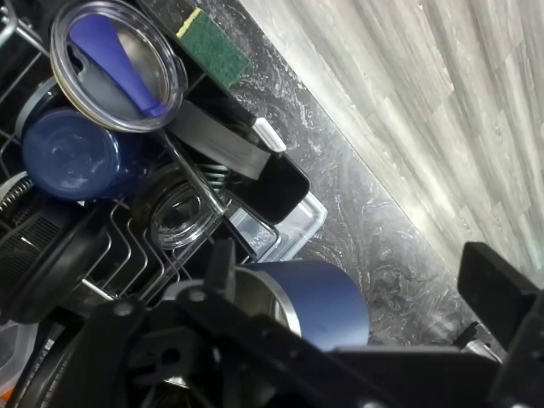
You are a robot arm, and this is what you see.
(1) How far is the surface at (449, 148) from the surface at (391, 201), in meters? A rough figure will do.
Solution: roughly 1.94 metres
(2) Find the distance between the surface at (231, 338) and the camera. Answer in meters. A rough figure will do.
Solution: Maybe 0.09 metres.
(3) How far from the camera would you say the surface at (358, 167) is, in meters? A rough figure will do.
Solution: 0.69 metres, roughly.
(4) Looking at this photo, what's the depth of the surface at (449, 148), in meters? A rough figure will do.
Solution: I'd estimate 2.51 metres.
